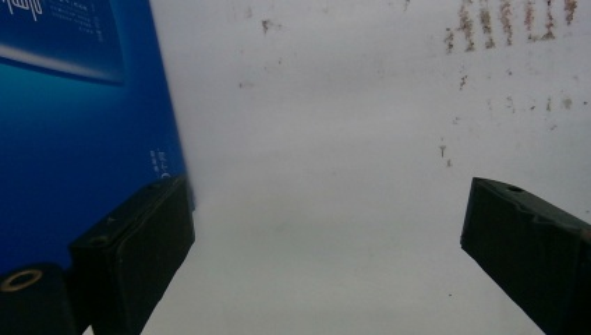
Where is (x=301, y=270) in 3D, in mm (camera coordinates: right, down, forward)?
(5, 79, 235)

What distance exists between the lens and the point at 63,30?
0.449ft

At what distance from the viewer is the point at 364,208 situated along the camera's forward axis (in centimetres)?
21.8

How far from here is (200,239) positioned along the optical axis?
0.242 metres

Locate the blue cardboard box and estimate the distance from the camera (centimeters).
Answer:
(77, 140), 14.0 centimeters

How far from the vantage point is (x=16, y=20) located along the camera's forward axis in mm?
118

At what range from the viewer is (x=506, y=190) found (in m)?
0.079

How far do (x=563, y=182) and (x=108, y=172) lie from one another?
27.4 centimetres

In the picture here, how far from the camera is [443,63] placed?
191mm

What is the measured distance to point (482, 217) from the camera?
8.3cm

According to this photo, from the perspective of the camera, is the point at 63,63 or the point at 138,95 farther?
the point at 138,95

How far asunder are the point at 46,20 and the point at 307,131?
147 mm

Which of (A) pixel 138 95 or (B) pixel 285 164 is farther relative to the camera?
(B) pixel 285 164

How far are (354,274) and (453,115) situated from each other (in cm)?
13.3

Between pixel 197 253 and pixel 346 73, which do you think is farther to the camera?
pixel 197 253

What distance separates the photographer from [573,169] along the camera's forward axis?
7.58 inches

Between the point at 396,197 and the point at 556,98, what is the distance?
0.374ft

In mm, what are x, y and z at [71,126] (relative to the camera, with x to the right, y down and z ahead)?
(-102, -19, 137)
